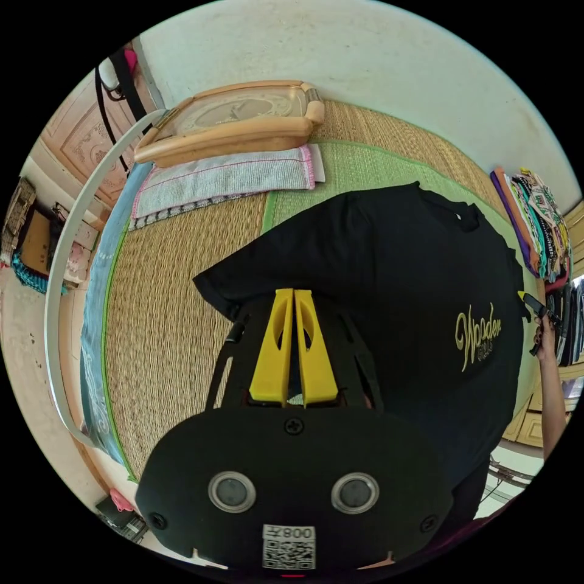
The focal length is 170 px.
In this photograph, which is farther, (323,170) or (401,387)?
(323,170)

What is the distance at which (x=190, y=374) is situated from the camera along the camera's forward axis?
24.4cm

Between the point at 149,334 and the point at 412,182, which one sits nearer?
the point at 149,334

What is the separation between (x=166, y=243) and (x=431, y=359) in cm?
56.6

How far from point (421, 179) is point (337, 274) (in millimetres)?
415

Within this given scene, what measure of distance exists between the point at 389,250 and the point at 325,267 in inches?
4.93

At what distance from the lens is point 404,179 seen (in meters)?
0.328

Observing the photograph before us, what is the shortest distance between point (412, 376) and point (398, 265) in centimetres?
20.3

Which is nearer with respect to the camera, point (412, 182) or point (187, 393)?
point (187, 393)

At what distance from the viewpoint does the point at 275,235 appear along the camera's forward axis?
0.287m

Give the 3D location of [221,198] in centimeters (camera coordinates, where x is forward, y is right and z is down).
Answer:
(29.2, -14.9, -19.9)

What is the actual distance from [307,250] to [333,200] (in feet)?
0.384

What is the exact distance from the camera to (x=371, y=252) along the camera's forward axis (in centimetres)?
27.8

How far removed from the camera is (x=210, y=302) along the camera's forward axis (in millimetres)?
255

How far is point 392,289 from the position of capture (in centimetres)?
26.9

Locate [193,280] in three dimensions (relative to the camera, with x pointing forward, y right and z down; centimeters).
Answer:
(26.0, -17.2, -2.9)

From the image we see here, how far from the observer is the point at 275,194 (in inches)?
11.92

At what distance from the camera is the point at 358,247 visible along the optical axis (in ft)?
0.908

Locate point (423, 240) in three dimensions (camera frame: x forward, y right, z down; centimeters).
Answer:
(28.8, 26.8, -12.0)

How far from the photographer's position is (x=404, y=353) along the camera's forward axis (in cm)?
25.1

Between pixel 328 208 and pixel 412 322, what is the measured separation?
0.255 m
